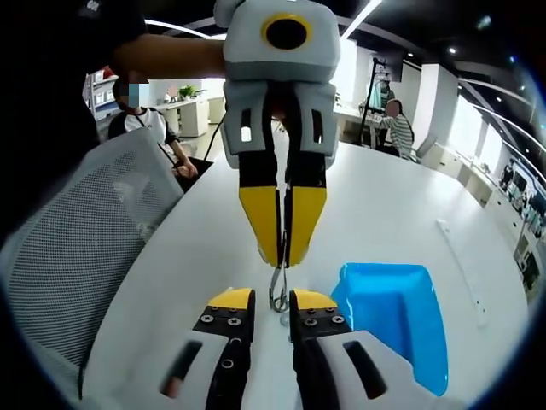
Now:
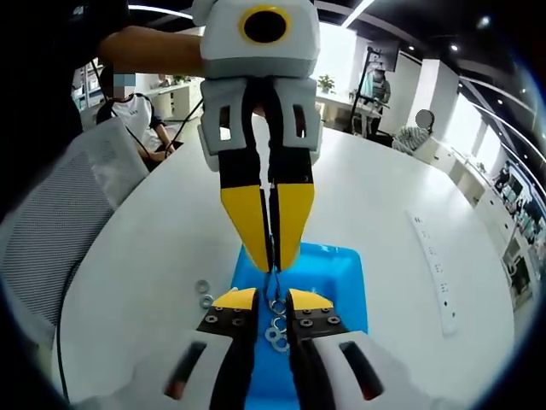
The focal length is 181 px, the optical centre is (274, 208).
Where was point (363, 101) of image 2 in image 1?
[370, 112]
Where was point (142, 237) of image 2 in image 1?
[195, 268]
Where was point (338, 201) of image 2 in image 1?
[385, 218]
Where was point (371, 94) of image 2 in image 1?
[379, 105]
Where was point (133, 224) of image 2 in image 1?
[178, 253]
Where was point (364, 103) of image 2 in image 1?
[372, 115]
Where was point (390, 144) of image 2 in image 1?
[398, 154]
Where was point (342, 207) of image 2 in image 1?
[390, 224]
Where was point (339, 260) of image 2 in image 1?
[411, 273]
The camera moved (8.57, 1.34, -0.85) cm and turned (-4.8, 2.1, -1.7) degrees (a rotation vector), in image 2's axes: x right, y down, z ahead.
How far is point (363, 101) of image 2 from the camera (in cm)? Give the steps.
In image 1: (370, 112)
Lens distortion: too large to triangulate
Depth by eye ≈ 155.8 cm
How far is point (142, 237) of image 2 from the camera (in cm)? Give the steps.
In image 1: (195, 268)
Lens distortion: too large to triangulate
Depth by eye ≈ 21.0 cm
